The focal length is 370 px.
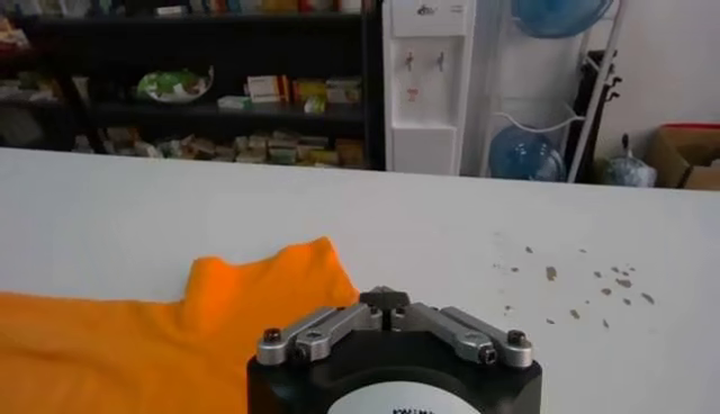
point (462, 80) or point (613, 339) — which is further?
point (462, 80)

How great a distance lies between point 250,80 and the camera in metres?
1.64

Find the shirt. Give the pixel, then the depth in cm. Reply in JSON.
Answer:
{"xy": [168, 325], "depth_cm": 29.8}

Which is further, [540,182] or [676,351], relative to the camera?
[540,182]

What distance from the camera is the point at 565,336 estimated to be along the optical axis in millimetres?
272

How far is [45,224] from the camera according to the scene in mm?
426

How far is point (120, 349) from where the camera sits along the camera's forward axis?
0.28 meters

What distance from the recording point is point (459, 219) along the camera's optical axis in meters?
0.39

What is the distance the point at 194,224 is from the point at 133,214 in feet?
0.28

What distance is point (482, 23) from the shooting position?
141.0 centimetres

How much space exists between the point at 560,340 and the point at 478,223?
0.465ft

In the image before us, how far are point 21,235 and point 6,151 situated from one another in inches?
11.72

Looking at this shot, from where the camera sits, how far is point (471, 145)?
5.624 feet

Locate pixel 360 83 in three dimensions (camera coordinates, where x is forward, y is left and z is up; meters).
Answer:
(1.578, 0.016, 0.540)

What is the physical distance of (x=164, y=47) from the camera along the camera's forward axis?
175.3cm

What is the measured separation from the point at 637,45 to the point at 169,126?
221.6 cm

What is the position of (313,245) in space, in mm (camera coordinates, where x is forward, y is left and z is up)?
(355, 49, -33)

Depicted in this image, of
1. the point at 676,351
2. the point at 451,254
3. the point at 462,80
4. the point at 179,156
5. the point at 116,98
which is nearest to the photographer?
the point at 676,351
